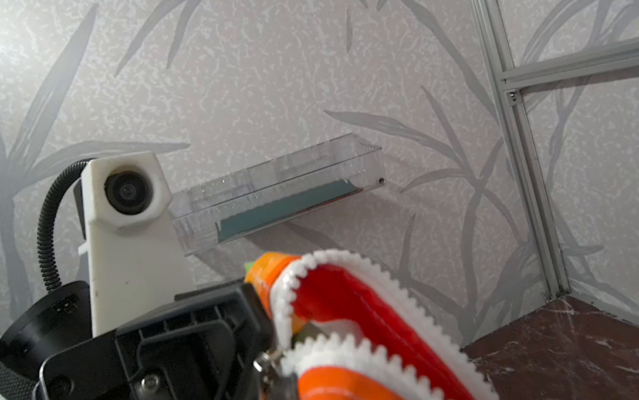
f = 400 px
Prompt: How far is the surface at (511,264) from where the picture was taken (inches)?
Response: 32 inches

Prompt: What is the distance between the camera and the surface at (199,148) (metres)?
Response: 0.64 metres

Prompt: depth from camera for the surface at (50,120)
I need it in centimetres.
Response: 59 centimetres

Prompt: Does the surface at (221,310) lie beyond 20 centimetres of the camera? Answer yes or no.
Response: No

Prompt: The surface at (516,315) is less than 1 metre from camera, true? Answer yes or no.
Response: Yes

